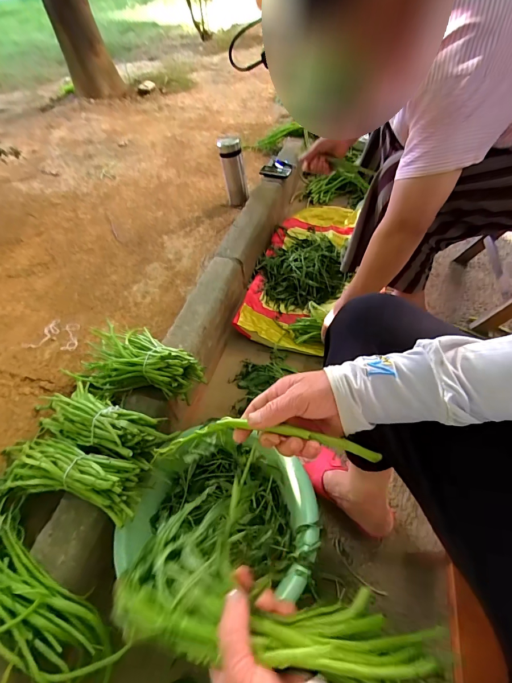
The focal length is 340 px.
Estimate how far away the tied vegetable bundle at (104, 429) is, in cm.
67.1
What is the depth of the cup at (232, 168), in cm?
132.8
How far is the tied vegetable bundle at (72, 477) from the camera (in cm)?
61.6
